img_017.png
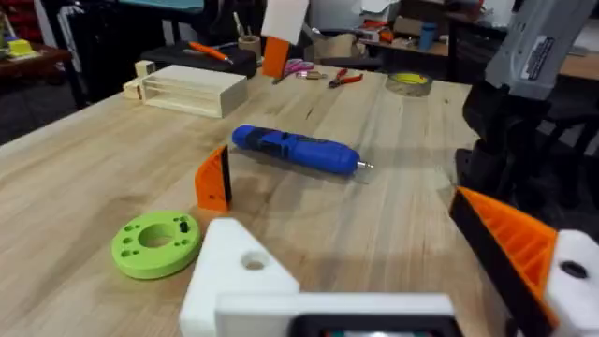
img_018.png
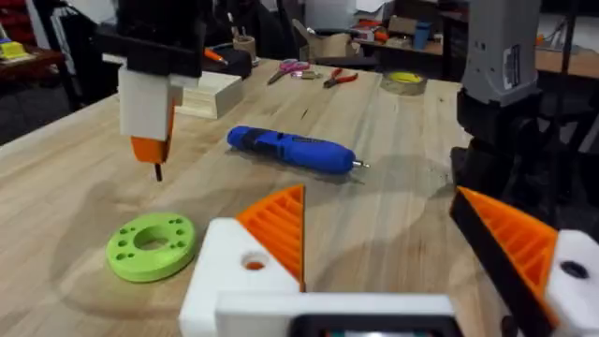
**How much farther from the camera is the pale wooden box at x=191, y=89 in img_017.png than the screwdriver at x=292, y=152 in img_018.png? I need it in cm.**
15.6 cm.

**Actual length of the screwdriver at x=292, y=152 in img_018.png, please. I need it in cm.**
Roughly 22.3 cm.

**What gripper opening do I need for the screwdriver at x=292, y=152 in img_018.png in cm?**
Roughly 4.6 cm.

